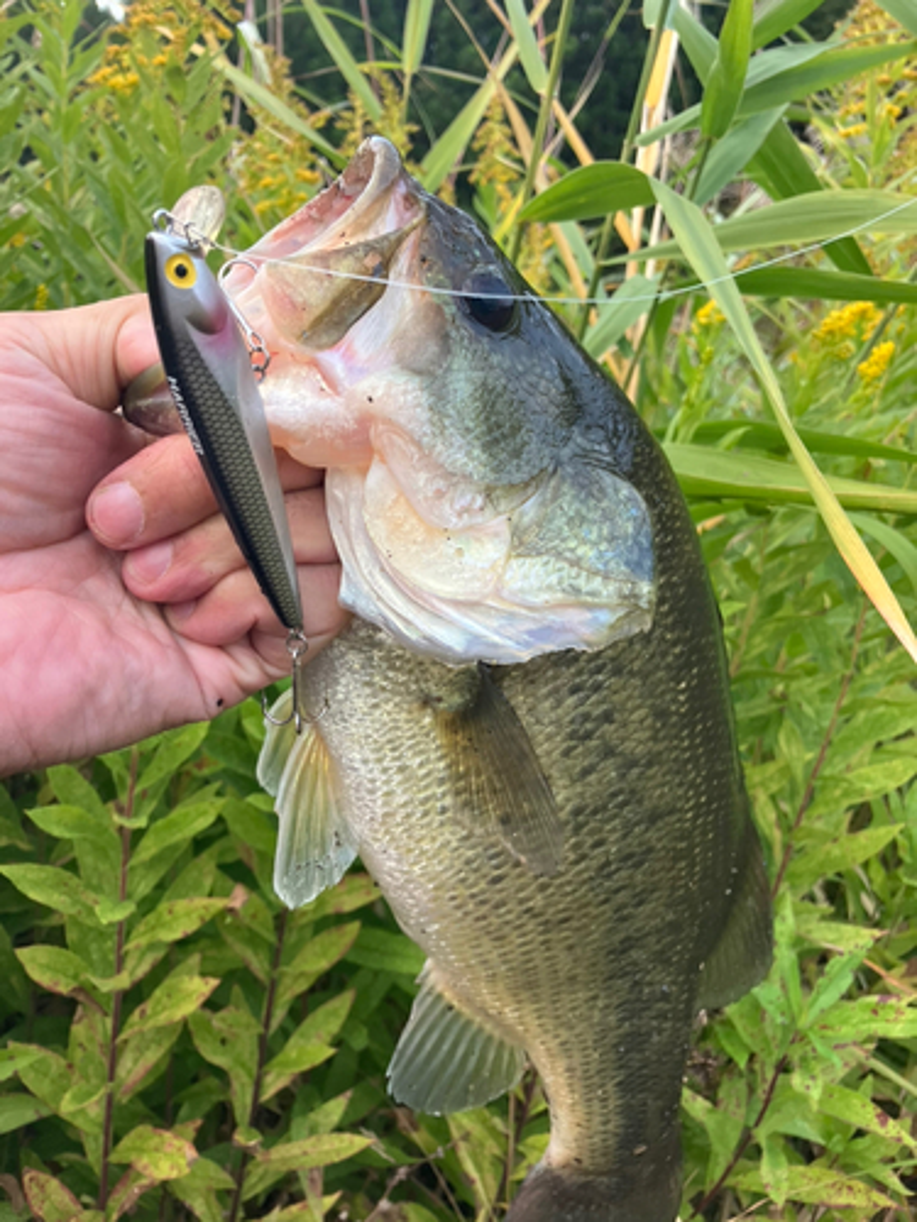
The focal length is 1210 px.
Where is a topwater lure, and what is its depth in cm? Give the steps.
Position in the image: (226, 414)
Edge pixels: (162, 213), (299, 727)
Span in pixels = √((299 − 162)² + (727 − 213)²) = 532 px
Real span ≈ 13.0 cm
Depth = focal length × real span / span in pixels = 1210 × 13.0 / 532 = 29.6 cm
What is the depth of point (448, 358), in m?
0.327
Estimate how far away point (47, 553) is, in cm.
38.1
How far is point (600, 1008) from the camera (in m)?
0.424
